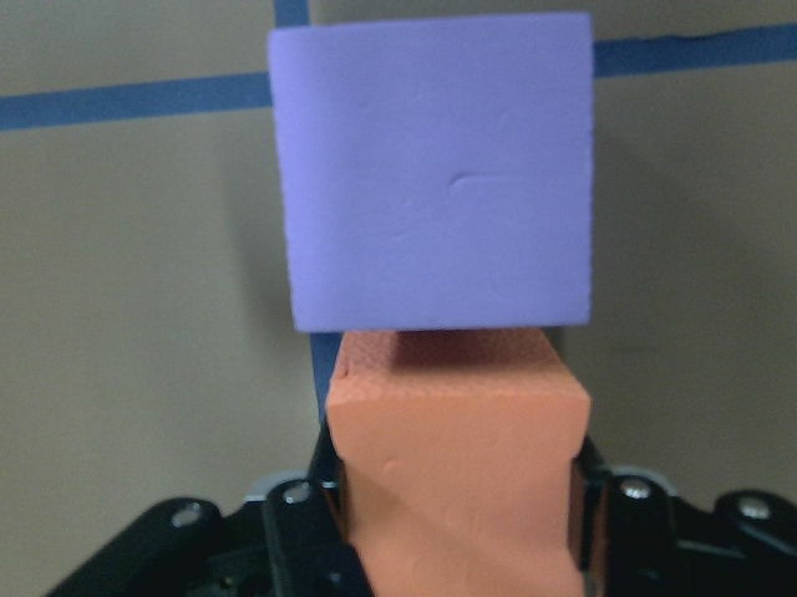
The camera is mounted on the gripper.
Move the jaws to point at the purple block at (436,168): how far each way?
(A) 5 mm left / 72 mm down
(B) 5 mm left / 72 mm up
(B) 5 mm left / 72 mm up
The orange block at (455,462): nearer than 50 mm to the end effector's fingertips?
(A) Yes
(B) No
(A) Yes
